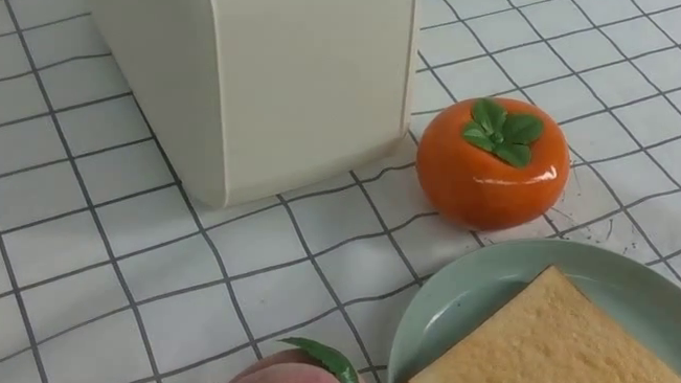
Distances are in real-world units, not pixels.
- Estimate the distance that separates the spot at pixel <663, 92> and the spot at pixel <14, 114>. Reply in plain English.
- ~422 millimeters
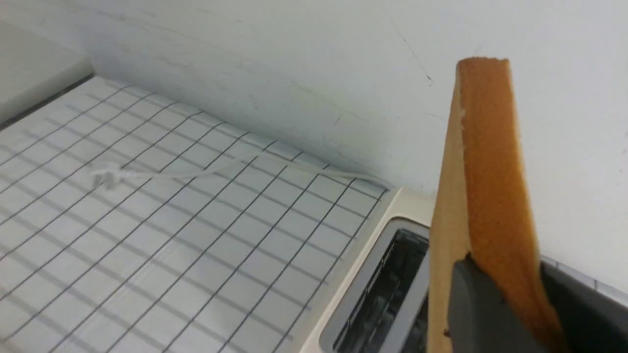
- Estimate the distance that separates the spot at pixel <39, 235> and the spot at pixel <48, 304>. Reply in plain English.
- ~107 millimeters
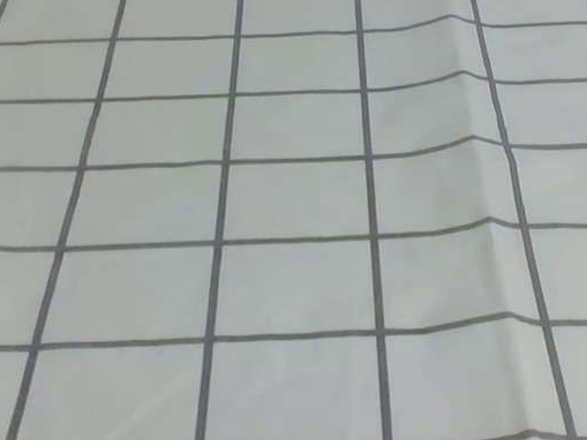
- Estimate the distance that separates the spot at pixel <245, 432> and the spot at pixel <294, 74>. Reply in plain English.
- ~163 millimeters
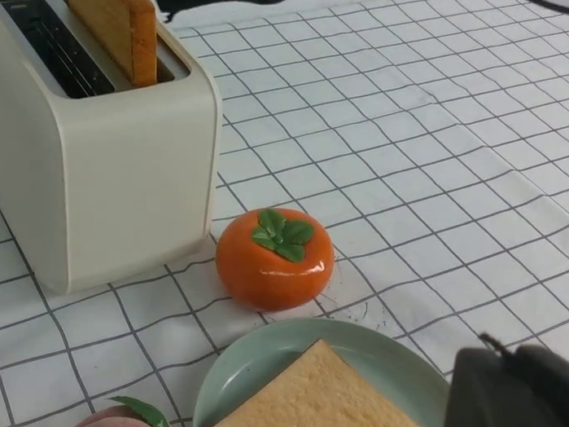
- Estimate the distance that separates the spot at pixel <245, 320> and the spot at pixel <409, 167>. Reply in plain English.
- ~266 millimeters
